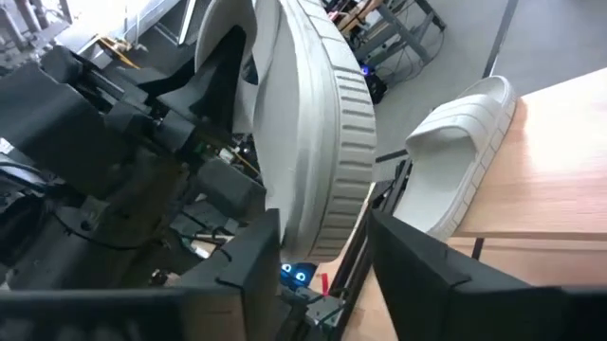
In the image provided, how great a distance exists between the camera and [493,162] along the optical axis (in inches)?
13.98

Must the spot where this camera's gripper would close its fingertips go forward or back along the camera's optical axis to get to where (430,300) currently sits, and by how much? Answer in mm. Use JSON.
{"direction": "back", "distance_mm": 42}

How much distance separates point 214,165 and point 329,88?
0.330 feet

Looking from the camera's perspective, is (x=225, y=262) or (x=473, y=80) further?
(x=473, y=80)

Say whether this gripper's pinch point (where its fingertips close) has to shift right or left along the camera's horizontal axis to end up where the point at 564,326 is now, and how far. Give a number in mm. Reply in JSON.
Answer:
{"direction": "right", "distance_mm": 22}

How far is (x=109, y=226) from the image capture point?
17.9 cm

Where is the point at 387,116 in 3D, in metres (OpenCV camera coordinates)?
(0.876, -0.527, 3.157)

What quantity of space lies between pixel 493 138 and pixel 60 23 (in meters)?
3.788

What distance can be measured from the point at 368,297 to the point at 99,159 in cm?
55.3

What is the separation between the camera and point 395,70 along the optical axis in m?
3.584

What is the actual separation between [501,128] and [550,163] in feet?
0.237

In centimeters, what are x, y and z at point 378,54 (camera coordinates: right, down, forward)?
(87.0, -127.6, 347.2)

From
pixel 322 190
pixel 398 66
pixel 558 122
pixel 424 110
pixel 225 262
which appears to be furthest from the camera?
pixel 398 66

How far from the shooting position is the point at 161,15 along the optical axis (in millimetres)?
4257

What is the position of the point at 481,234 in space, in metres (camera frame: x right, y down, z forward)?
(0.186, 0.069, 0.317)

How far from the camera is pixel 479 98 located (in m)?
0.366

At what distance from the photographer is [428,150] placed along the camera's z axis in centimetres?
39.8

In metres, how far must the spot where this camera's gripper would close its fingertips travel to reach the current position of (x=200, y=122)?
0.107

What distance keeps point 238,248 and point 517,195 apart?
33.0 centimetres

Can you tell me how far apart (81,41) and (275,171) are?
161.13 inches

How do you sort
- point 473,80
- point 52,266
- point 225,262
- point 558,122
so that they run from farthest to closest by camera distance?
point 473,80 > point 558,122 > point 52,266 > point 225,262

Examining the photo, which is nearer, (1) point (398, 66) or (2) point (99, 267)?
(2) point (99, 267)

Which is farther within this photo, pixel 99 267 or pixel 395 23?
pixel 395 23

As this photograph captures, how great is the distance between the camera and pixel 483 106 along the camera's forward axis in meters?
0.356

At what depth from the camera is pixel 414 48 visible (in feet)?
10.401

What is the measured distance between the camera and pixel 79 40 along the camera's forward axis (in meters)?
3.220

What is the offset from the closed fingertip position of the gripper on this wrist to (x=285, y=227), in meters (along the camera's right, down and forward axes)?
(-0.016, 0.003, 0.001)
